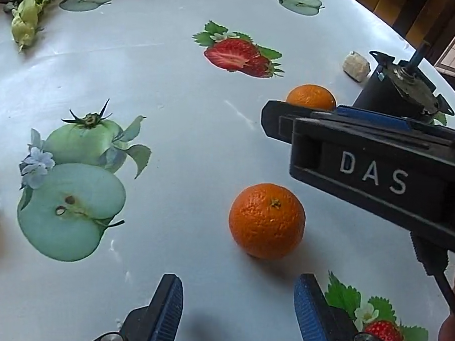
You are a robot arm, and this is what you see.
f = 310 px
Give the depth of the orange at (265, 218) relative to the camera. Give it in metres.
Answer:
About 0.134 metres.
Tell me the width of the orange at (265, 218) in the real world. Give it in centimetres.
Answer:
It measures about 3.5 centimetres.
